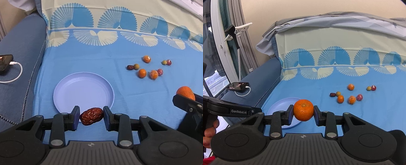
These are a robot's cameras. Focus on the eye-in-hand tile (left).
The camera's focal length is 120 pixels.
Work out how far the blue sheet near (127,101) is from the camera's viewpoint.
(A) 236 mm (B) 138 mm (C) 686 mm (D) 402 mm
D
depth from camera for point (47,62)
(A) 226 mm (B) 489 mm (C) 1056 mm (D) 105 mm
B
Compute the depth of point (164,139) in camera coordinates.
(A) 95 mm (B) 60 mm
B
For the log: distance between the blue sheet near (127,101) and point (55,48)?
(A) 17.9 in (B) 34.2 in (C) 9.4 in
A
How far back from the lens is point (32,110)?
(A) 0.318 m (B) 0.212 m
A
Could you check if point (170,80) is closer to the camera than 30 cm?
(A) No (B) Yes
A
